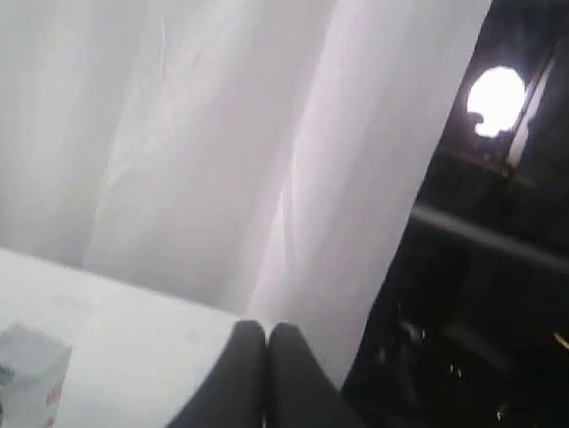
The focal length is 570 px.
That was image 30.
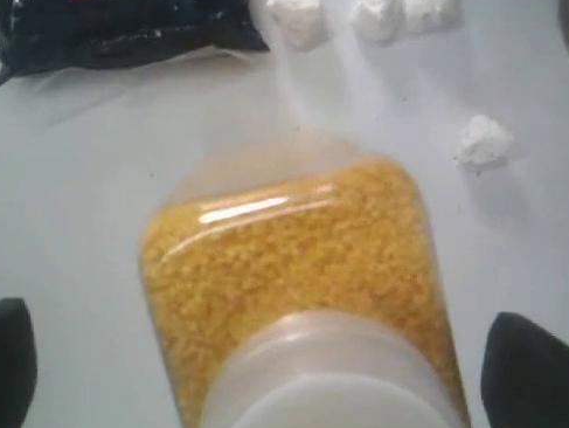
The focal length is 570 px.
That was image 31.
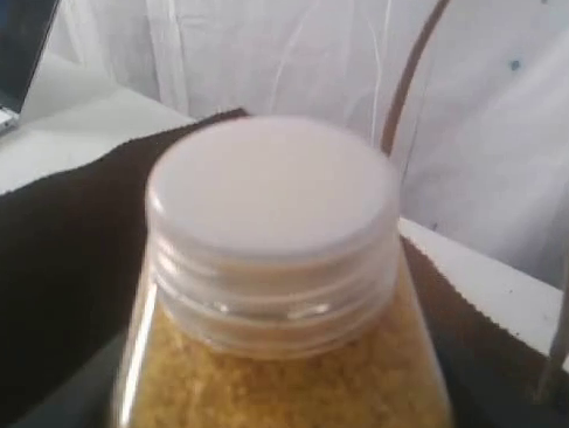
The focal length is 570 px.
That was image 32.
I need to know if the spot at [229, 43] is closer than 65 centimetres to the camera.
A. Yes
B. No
B.

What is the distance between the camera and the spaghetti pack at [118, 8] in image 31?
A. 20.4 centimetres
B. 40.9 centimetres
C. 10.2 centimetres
A.

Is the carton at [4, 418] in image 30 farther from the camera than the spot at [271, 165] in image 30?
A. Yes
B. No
B.

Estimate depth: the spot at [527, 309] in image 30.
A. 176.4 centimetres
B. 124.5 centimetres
B.

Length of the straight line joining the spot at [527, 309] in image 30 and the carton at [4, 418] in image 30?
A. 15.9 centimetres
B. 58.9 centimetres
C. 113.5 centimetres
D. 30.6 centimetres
C.

